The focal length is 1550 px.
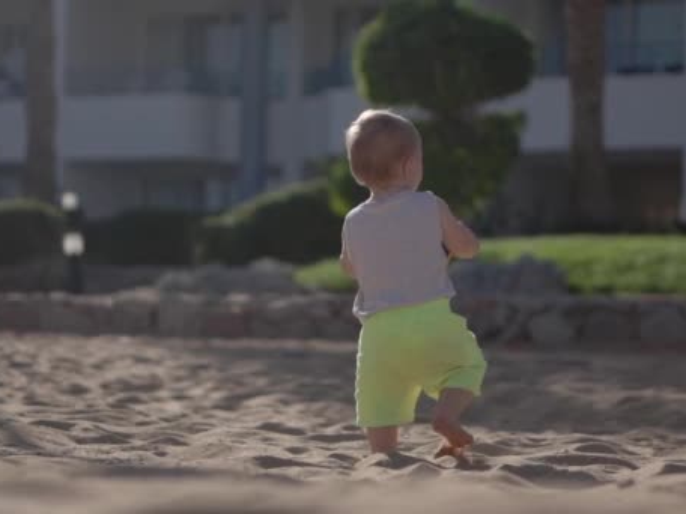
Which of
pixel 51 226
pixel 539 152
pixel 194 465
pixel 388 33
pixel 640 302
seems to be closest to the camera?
pixel 194 465

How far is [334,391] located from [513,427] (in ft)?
5.15

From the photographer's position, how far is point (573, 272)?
1297 cm

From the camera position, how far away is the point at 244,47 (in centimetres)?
2659

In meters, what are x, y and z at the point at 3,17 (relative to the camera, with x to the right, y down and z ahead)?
(-6.58, -4.66, 30.09)

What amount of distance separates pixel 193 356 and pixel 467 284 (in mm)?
3164

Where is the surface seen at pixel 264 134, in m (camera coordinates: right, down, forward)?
(-1.35, -2.10, 26.52)

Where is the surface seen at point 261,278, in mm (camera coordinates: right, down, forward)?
(-747, 199, 14114)

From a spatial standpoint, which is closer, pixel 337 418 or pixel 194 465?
pixel 194 465

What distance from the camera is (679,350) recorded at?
1051 centimetres

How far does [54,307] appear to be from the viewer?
12373mm

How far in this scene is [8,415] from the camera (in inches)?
250

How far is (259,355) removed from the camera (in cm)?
1001

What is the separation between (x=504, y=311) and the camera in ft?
36.3

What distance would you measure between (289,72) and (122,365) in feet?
59.0

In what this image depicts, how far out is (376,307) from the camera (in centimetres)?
514

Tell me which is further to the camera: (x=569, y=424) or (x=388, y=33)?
(x=388, y=33)

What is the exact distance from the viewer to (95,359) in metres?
9.52

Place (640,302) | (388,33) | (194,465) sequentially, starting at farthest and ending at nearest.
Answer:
(388,33) > (640,302) > (194,465)

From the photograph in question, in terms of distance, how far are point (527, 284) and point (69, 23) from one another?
17.1 metres

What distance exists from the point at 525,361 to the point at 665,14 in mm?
15318

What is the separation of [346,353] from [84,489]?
25.0 ft

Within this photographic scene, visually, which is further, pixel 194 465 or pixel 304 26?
pixel 304 26
